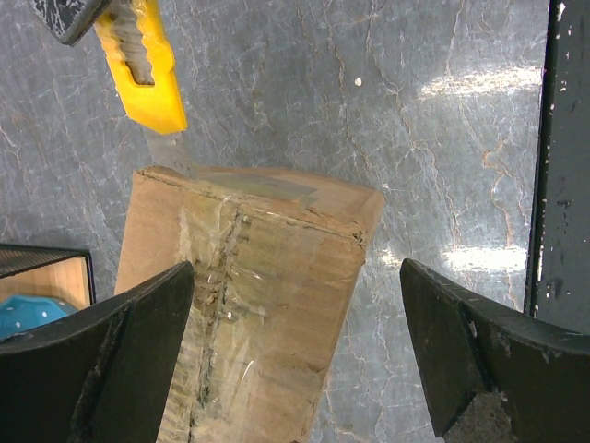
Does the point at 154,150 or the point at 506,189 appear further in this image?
the point at 506,189

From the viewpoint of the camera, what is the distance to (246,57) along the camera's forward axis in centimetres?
35.1

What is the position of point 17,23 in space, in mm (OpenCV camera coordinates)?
(-326, -229, 413)

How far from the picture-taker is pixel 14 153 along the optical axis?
0.445m

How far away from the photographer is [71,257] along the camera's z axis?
1.370ft

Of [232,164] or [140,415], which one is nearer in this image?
[140,415]

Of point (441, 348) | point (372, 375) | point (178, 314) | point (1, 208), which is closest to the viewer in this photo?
point (441, 348)

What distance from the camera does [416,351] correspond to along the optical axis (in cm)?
13.1

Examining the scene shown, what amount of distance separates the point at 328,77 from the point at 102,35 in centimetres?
24.8

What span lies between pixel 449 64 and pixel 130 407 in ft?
1.085

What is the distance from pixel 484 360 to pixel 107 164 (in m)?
0.434

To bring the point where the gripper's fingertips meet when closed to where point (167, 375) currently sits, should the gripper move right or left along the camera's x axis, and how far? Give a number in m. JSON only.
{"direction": "left", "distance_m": 0.043}

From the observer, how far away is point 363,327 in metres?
0.366

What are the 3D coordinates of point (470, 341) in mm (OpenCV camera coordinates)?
(42, 29, 89)

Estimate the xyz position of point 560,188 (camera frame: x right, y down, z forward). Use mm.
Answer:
(218, -29, 301)

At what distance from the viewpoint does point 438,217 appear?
330 mm

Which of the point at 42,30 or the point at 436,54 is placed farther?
the point at 42,30

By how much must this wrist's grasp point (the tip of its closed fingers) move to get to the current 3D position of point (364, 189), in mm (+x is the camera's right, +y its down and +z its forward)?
(60, -49, 182)

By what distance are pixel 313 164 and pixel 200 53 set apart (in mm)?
162

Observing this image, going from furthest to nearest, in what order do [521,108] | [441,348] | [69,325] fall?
[521,108] > [441,348] > [69,325]

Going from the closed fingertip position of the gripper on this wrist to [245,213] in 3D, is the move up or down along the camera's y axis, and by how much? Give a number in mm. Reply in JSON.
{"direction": "up", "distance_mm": 22}

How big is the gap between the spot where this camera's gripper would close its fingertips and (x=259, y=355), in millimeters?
40

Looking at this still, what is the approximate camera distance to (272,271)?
14.2 centimetres

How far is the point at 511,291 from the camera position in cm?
32.4

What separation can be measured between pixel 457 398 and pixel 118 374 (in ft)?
0.290

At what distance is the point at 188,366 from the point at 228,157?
0.253 m

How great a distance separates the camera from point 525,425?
69 mm
